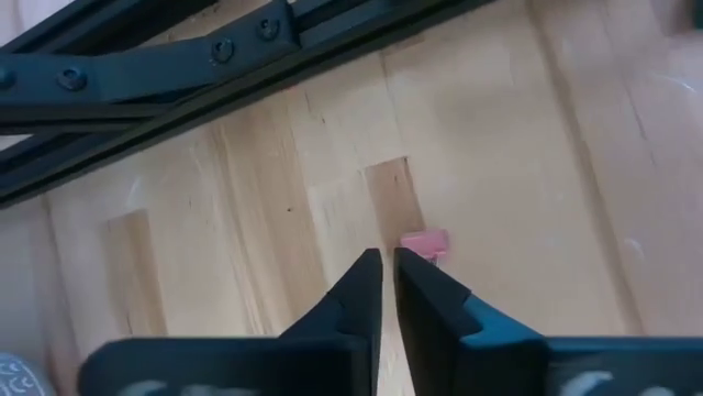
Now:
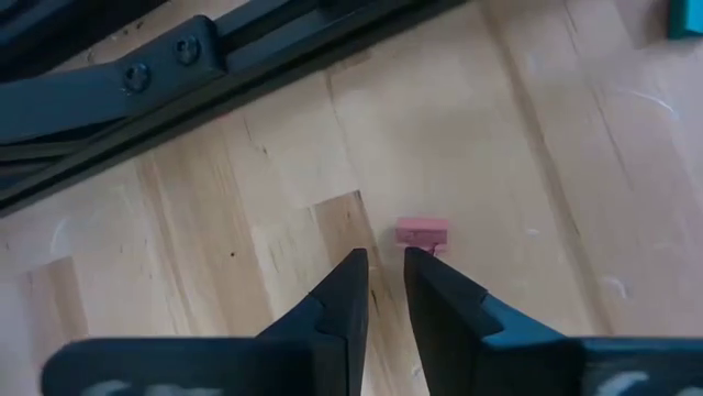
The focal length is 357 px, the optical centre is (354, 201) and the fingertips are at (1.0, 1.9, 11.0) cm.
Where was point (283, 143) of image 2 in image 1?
[340, 114]
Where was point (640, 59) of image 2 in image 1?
[669, 46]
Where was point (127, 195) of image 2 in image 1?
[197, 156]
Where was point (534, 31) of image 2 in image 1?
[571, 17]
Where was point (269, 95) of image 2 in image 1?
[330, 71]
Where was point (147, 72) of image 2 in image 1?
[232, 45]
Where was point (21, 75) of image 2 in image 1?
[112, 49]
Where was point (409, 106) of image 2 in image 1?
[454, 84]
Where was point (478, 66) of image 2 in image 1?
[519, 50]
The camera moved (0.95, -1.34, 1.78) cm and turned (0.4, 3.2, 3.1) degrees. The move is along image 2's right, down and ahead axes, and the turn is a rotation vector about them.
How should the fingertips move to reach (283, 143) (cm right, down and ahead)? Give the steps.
Match in image 1: (340, 114)
Lens distortion: small
Without the rotation = (340, 114) rotated by (-0.4, -3.2, -3.1) degrees = (315, 118)
Shift in x = 315 − 283 = 32 px
Pixels from centre = 315 − 354 = -39 px
Depth = (focal length × move right − pixels from centre × move ahead) / shift = (357 × 0.95 − (-39) × 1.78) / 32 = (339.15 − (-69.42)) / 32 = 408.57 / 32 = 12.8 cm
Right of the camera = (x − centre x) × depth / focal length = (283 − 354) × 12.8 / 357 = -2.5 cm
Down from the camera = (y − centre y) × depth / focal length = (143 − 201) × 12.8 / 357 = -2.1 cm
Offset = (right, down, depth) − fingertips = (-2.5, -2.1, 12.8) − (1.0, 1.9, 11.0) = (-3.5, -4.0, 1.8) cm
Between the fingers? no
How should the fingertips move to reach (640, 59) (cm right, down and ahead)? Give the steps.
Match in image 1: (669, 46)
Lens distortion: small
Without the rotation = (669, 46) rotated by (-0.4, -3.2, -3.1) degrees = (626, 40)
Shift in y = 40 − 59 = -19 px
Pixels from centre = 40 − 201 = -161 px
Depth = (focal length × move down − pixels from centre × move ahead) / shift = (357 × (-1.34) − (-161) × 1.78) / (-19) = (-478.38 − (-286.58)) / (-19) = -191.8 / (-19) = 10.1 cm
Right of the camera = (x − centre x) × depth / focal length = (640 − 354) × 10.1 / 357 = 8.1 cm
Down from the camera = (y − centre y) × depth / focal length = (59 − 201) × 10.1 / 357 = -4.0 cm
Offset = (right, down, depth) − fingertips = (8.1, -4.0, 10.1) − (1.0, 1.9, 11.0) = (7.1, -5.9, -0.9) cm
Between the fingers? no
